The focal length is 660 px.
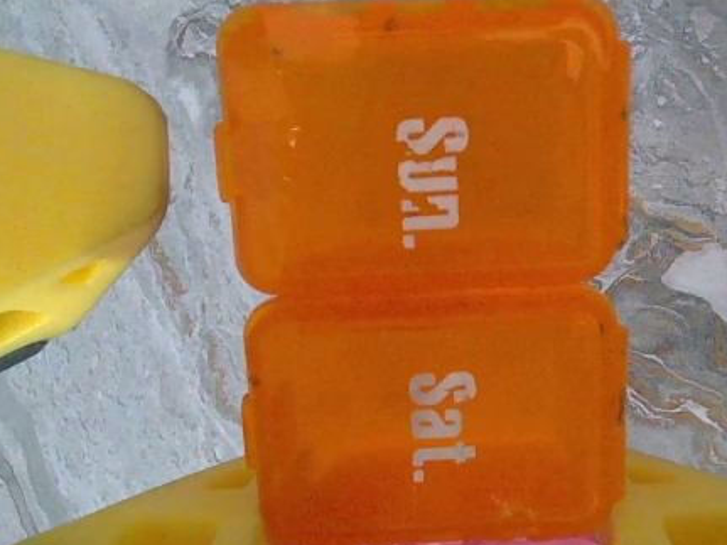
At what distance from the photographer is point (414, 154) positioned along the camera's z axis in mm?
63

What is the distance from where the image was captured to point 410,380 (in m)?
0.067

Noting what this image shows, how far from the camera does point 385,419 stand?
69 millimetres

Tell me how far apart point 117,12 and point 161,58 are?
3.7 cm

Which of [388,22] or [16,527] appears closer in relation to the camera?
[388,22]

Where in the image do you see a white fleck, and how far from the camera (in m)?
[707, 277], 0.177 m

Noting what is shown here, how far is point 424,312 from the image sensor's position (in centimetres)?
6.6

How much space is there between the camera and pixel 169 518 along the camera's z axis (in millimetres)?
76

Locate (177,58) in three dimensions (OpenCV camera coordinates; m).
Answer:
(-0.075, -0.088, 0.273)

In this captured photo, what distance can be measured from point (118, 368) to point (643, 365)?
19.7 cm

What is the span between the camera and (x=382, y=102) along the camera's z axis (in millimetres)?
62

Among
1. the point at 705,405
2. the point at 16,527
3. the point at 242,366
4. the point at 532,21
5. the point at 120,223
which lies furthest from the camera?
the point at 16,527

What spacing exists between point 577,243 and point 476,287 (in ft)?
0.036

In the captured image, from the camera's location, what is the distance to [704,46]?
0.181 meters

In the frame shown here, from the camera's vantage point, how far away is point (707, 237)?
177mm

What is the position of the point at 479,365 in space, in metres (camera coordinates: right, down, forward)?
(0.012, 0.009, 0.066)

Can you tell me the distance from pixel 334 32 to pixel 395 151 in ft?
0.041

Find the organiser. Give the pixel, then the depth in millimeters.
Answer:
(424, 264), 65 millimeters

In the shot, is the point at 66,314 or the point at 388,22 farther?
the point at 66,314
